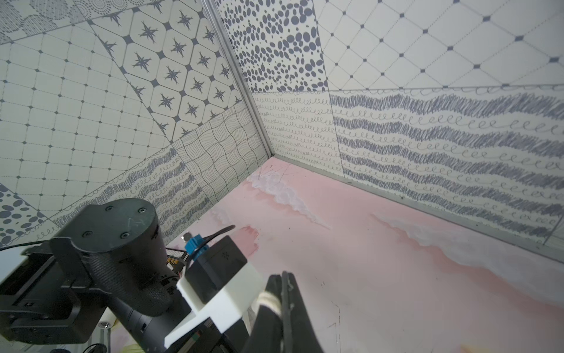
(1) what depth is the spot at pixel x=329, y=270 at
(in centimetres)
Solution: about 43.8 cm
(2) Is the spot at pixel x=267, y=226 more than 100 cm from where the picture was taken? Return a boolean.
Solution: false
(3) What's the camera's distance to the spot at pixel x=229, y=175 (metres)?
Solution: about 0.846 m
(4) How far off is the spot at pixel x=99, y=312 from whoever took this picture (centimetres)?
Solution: about 19.9 cm
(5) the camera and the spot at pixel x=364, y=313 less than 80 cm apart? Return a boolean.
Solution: true
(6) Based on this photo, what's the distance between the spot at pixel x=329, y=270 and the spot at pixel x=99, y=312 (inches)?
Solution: about 15.1 in
